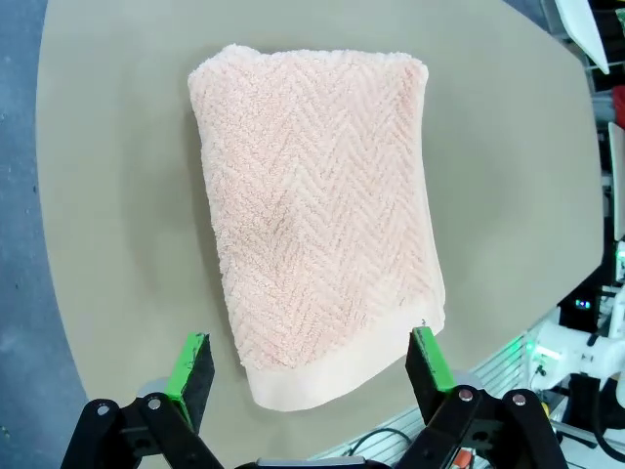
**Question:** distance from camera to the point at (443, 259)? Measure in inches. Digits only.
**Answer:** 15.6

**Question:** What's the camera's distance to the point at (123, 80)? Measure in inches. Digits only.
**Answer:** 8.5

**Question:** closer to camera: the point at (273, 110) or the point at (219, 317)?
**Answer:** point at (273, 110)

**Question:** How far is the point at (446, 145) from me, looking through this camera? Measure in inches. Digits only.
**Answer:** 15.3

